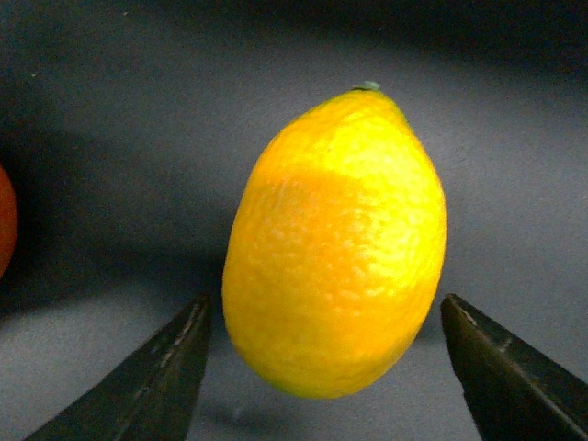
> Need the closer of the dark shelf deck @ [111, 138] and the lemon @ [335, 243] to the camera.
I'd say the lemon.
> Give the depth of the spot at pixel [537, 392] relative to the camera.
Close to 2.6 in.
> Find the distance between the spot at pixel [430, 27] and the camera.
The depth is 5.4 in.
